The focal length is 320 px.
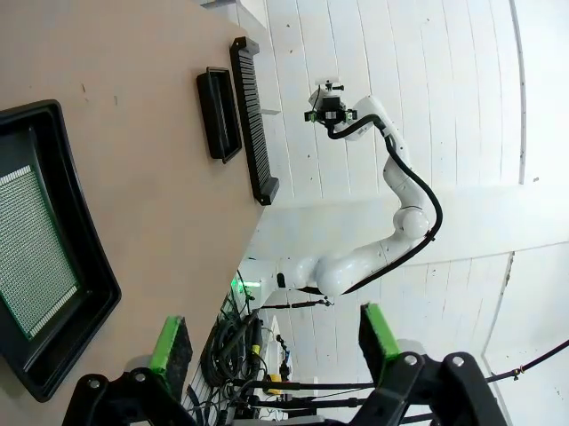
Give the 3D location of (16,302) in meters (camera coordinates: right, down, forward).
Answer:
(-0.196, 0.063, 0.171)

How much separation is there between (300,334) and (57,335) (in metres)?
2.529

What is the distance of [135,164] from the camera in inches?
13.91

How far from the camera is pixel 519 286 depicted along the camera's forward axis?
210.4 centimetres

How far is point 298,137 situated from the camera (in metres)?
1.982

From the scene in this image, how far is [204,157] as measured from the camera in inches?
22.34

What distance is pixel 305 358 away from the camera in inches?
104.18

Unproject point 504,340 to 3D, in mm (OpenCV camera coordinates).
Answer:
(2049, 1145, 2317)

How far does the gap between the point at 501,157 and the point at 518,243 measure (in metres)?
0.666

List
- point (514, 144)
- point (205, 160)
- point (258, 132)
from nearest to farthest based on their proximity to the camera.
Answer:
point (205, 160) → point (258, 132) → point (514, 144)

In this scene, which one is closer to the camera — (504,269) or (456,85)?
(456,85)

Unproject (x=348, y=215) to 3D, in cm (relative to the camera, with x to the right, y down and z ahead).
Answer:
(42.9, -1.1, 206.6)

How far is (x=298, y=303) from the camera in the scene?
2.351 m

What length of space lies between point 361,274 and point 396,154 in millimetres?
406

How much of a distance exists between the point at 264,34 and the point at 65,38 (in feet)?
6.038

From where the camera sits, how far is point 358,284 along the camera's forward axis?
1063mm

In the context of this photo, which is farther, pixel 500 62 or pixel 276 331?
pixel 500 62

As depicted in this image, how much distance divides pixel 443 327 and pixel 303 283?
1.909 meters

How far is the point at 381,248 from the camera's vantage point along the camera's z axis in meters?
1.032

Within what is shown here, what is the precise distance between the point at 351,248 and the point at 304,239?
325 millimetres

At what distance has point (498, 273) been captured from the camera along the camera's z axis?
2.087 metres

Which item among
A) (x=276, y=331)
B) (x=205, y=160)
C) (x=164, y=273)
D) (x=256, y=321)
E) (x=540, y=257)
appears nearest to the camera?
(x=164, y=273)
